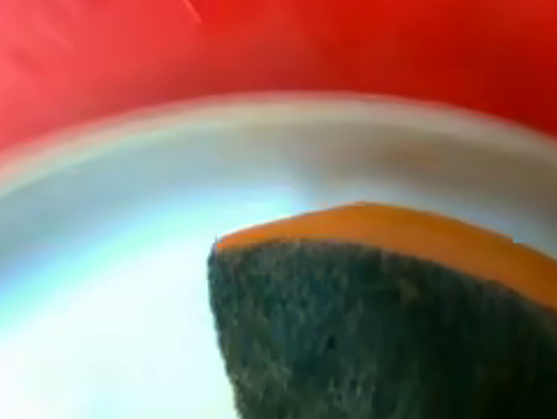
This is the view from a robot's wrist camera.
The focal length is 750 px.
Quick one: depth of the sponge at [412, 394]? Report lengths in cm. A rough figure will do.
~8 cm.
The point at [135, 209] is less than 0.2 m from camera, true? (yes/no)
Yes.
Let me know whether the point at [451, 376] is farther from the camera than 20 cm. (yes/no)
No.
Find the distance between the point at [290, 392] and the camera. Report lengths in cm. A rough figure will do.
~8 cm.
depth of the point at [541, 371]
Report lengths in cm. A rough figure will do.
~8 cm.
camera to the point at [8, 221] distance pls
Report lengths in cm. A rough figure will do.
~11 cm.
